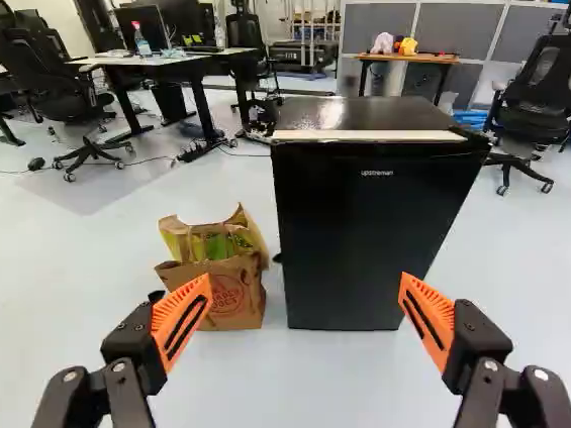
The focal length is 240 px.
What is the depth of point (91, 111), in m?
1.698
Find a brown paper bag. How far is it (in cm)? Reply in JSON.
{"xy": [226, 280], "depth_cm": 90.0}
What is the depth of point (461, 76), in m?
2.690
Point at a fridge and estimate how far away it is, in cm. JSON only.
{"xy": [373, 238], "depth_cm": 64.9}
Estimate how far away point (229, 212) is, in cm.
159.4
